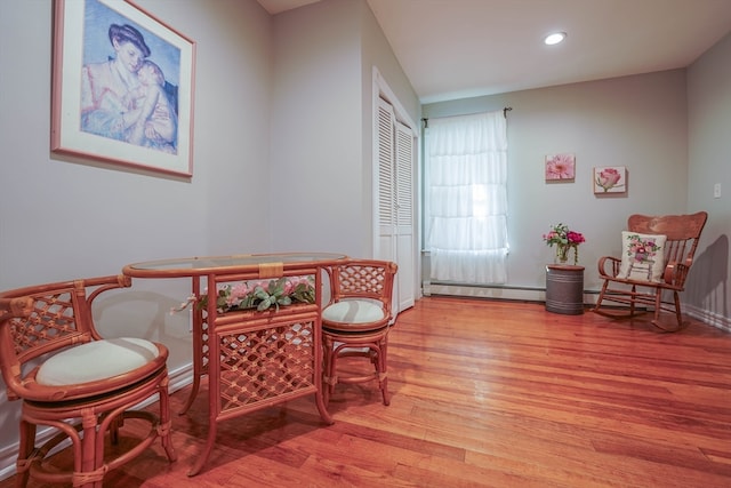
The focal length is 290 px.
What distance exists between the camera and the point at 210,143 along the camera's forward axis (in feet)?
6.09

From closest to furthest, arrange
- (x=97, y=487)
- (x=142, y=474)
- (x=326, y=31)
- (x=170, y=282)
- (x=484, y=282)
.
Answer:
1. (x=97, y=487)
2. (x=142, y=474)
3. (x=170, y=282)
4. (x=326, y=31)
5. (x=484, y=282)

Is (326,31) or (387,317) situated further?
(326,31)

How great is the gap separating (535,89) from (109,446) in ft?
16.0

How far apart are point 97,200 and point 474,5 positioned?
2829 mm

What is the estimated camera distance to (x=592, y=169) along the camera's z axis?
11.5 feet

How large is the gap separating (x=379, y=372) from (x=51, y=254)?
4.97 feet

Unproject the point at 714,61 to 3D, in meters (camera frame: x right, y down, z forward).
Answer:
(3.34, -1.75, 2.80)

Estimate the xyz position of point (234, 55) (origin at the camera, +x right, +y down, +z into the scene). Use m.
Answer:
(-0.90, -1.30, 2.02)

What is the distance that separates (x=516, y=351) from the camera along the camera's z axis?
2.20m

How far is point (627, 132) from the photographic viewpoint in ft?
11.1

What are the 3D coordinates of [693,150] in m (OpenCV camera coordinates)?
(3.47, -0.99, 3.10)

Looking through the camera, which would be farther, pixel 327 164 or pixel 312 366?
pixel 327 164

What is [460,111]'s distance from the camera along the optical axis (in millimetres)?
3949

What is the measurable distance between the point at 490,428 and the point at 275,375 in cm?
99

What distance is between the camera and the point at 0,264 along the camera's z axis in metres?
1.05

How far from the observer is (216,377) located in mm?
1114

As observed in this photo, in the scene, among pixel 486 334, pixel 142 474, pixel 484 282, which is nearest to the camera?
pixel 142 474

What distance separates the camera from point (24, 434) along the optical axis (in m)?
0.91

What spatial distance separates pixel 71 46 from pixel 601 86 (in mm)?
4692

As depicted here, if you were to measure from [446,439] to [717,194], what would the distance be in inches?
141

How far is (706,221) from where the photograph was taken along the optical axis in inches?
111

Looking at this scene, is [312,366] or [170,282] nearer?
[312,366]
